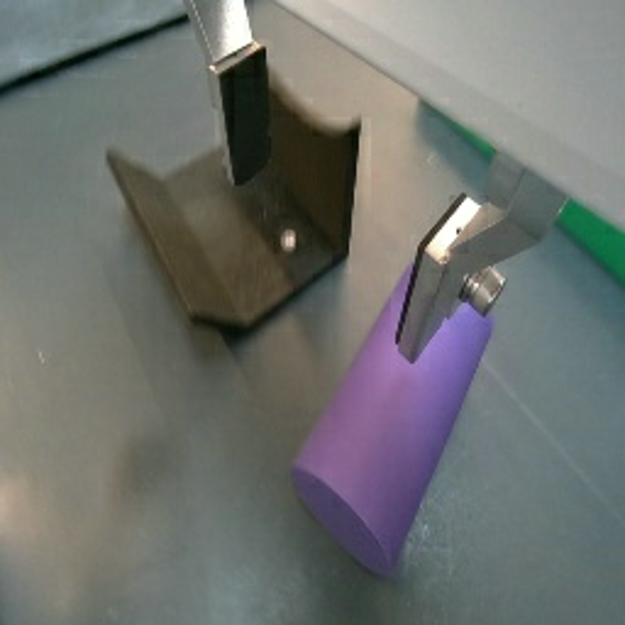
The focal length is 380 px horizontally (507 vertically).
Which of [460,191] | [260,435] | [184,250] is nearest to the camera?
[260,435]

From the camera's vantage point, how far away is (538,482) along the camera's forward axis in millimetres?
183

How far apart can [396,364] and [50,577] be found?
16.7 cm

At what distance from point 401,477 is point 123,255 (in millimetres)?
203

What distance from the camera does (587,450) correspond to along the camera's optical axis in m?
0.189

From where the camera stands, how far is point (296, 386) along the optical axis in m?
0.207

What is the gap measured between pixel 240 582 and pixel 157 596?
1.40 inches

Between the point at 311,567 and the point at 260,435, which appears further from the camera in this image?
the point at 260,435

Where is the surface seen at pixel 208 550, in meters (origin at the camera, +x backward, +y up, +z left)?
(-0.171, -0.081, 0.044)

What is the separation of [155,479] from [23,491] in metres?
0.063

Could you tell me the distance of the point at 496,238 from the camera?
0.308 feet

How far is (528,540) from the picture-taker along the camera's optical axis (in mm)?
171

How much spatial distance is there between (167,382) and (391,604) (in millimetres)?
138

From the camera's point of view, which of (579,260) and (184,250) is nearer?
(184,250)

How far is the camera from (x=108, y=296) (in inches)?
9.22

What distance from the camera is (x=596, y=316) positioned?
22.5cm

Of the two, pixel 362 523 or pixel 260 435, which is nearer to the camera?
pixel 362 523

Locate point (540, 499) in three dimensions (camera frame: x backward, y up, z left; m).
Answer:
(-0.179, -0.067, -0.112)

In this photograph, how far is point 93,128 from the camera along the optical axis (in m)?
0.310

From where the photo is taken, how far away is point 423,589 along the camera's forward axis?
0.535 feet

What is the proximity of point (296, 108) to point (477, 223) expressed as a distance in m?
0.152

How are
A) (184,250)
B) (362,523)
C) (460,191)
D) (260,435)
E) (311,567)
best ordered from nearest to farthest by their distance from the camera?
(362,523) < (311,567) < (260,435) < (184,250) < (460,191)

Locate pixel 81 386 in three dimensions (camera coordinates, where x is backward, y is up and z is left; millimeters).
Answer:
(-207, -31, 122)
